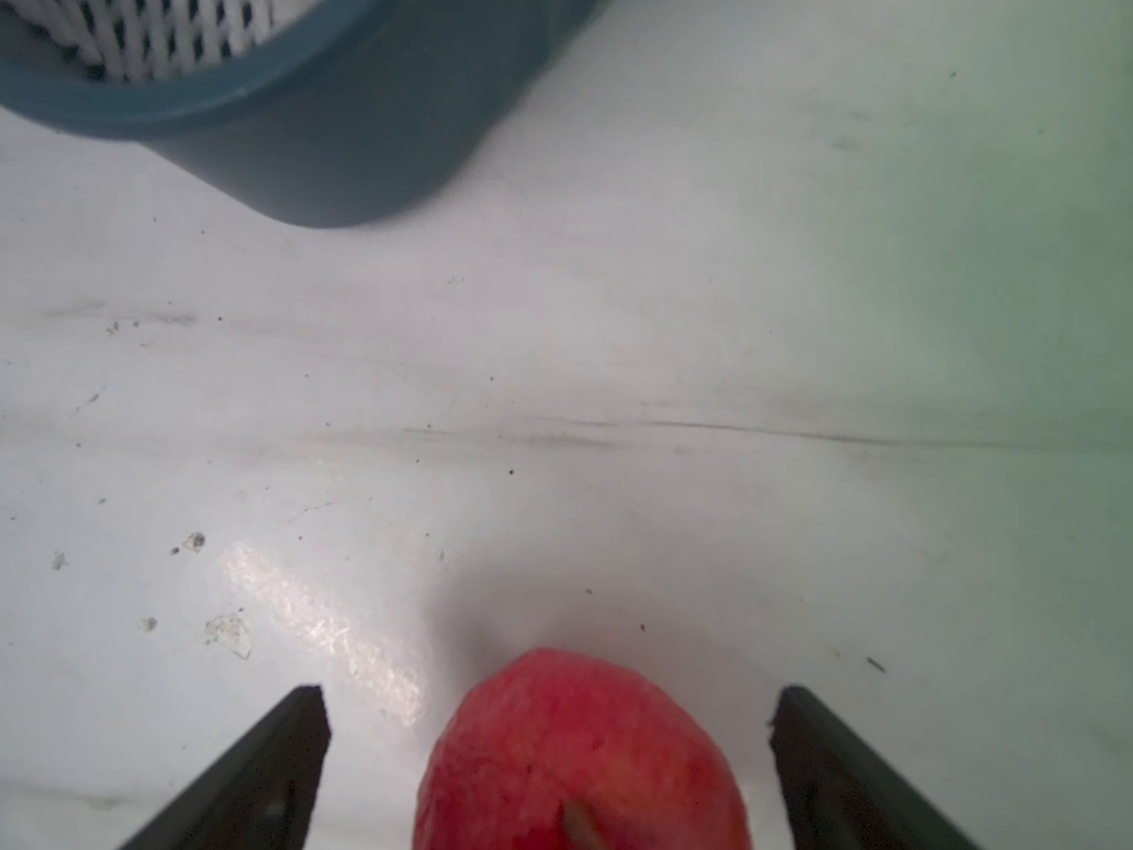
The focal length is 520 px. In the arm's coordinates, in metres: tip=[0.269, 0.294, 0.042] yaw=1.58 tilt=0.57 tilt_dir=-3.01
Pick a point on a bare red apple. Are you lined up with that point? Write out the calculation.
Bare red apple: at (578, 798)
Where the gripper would land: (552, 727)
Gap right in the image: about 0.005 m
Gap up in the image: about 0.002 m
Image right, in the arm's axes = (cos(yaw), sin(yaw)) = (cos(1.58), sin(1.58)) = (-0.009, 1.000)
Image up, in the arm's axes = (-sin(yaw), cos(yaw)) = (-1.000, -0.009)
Move = gap right * image right + gap up * image up = 0.005 * (-0.009, 1.000) + 0.002 * (-1.000, -0.009) = (-0.002, 0.005) m
Target = tip + move = (0.269, 0.294) + (-0.002, 0.005) = (0.267, 0.299) m
Distance to move = sqrt((-0.002)^2 + 0.005^2) = 0.005 m
Lined up (within 0.02 m)? 0.005 < 0.02, so yes
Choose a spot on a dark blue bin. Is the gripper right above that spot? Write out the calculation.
Dark blue bin: at (332, 125)
Where the gripper would land: (552, 727)
Gap right in the image: about -0.038 m
Gap up in the image: about 0.099 m
Image right, in the arm's axes = (cos(yaw), sin(yaw)) = (cos(1.58), sin(1.58)) = (-0.009, 1.000)
Image up, in the arm's axes = (-sin(yaw), cos(yaw)) = (-1.000, -0.009)
Move = gap right * image right + gap up * image up = -0.038 * (-0.009, 1.000) + 0.099 * (-1.000, -0.009) = (-0.099, -0.039) m
Target = tip + move = (0.269, 0.294) + (-0.099, -0.039) = (0.170, 0.255) m
Distance to move = sqrt((-0.099)^2 + (-0.039)^2) = 0.106 m
Lined up (within 0.02 m)? 0.106 >= 0.02, so no
